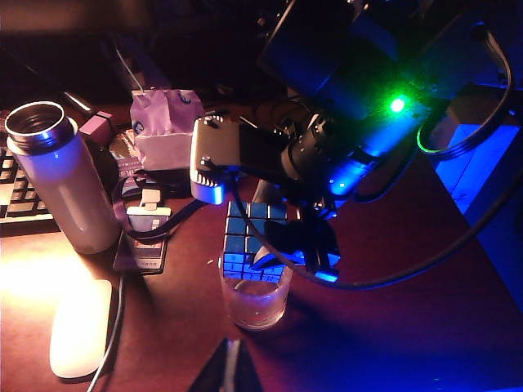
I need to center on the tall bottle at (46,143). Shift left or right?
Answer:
With the gripper as reference, the tall bottle at (46,143) sits to the left.
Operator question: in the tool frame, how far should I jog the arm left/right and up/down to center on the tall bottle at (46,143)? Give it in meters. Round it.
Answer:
The sideways and vertical offset from the gripper's axis to the tall bottle at (46,143) is 0.21 meters left and 0.05 meters down.
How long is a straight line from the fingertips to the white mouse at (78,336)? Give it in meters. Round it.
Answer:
The white mouse at (78,336) lies roughly 0.39 meters from the fingertips.
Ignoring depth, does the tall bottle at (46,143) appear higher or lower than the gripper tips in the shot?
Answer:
In the shot, the tall bottle at (46,143) appears higher than the gripper tips.
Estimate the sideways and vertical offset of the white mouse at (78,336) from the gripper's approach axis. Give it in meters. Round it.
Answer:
The alignment correction needed for the white mouse at (78,336) in the gripper frame is 0.20 meters left and 0.25 meters down.
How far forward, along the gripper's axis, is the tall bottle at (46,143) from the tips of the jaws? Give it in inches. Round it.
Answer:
Depth-wise, along the approach, the tall bottle at (46,143) lies in front of the fingers by 11 inches.
